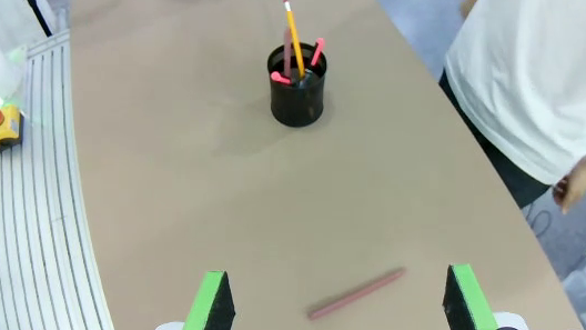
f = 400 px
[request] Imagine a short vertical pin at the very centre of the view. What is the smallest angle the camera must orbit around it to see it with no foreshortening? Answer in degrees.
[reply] 63°
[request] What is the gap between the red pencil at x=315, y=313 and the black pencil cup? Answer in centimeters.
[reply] 24 cm
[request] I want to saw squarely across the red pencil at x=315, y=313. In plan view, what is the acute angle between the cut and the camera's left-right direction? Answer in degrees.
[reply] 67°
